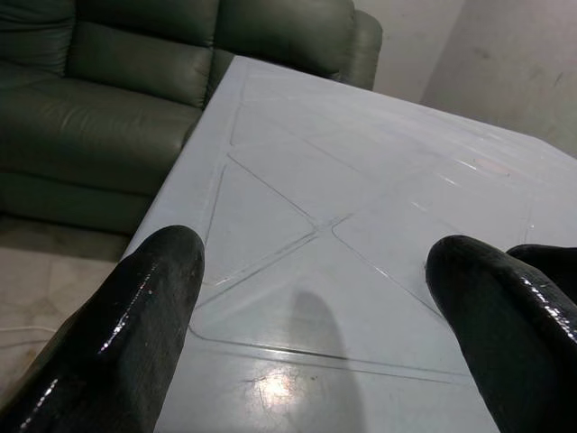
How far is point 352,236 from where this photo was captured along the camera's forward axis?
22.8 cm

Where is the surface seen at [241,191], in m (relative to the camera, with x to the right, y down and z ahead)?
(-0.035, -0.015, 0.237)

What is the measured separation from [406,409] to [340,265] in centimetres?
8.1

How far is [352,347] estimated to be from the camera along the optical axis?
15.1 centimetres

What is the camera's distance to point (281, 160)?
0.30 meters

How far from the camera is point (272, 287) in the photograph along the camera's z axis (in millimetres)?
168

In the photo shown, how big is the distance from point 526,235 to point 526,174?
9.49 inches

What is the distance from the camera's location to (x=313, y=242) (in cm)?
21.0

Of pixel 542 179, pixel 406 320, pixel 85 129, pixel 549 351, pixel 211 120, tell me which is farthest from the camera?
pixel 85 129

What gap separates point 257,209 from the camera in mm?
222

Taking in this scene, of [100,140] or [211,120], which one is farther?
[100,140]

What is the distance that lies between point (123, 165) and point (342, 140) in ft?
2.46

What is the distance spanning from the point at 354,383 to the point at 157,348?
0.294 ft

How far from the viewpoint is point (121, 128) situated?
95.2 cm

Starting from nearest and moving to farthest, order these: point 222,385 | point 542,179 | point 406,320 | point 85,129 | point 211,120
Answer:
point 222,385 < point 406,320 < point 211,120 < point 542,179 < point 85,129

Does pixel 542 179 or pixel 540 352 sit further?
pixel 542 179

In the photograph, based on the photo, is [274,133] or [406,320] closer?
[406,320]

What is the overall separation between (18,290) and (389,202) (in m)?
1.03

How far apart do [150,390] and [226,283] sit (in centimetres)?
9.3

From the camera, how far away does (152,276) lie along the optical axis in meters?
0.07

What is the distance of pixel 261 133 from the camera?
347 millimetres

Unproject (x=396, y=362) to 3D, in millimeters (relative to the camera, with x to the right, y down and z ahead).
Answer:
(41, 61, 149)

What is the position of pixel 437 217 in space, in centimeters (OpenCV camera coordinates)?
(11.5, 0.3, 29.3)
